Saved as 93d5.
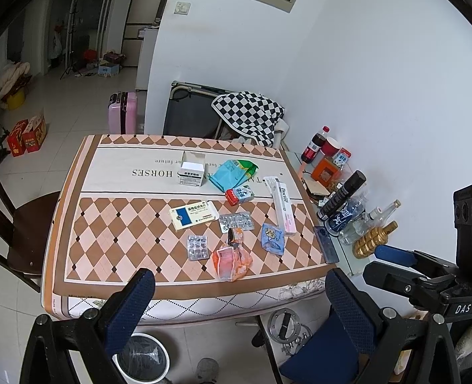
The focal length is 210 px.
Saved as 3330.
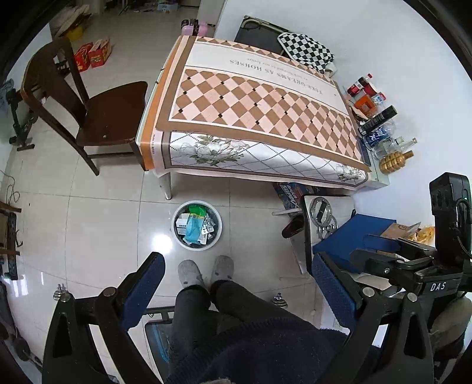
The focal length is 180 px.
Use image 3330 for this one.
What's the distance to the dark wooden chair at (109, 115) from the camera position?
0.685 metres.
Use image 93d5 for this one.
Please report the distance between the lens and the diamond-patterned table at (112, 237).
0.473 metres.
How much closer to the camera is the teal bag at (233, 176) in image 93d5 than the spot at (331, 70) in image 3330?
0.310 metres.
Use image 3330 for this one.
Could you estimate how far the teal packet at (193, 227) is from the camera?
0.850 metres.
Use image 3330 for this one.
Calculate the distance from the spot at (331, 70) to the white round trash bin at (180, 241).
1.651 metres.
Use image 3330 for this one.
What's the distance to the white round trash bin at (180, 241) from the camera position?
0.827 metres.
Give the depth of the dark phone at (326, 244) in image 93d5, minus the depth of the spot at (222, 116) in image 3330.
0.197 metres.
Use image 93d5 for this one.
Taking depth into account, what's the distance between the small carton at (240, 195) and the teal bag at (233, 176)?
0.088 metres.
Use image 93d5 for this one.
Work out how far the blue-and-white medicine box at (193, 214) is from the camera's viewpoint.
0.593 metres.
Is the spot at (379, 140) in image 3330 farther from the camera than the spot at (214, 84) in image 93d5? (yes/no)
No.
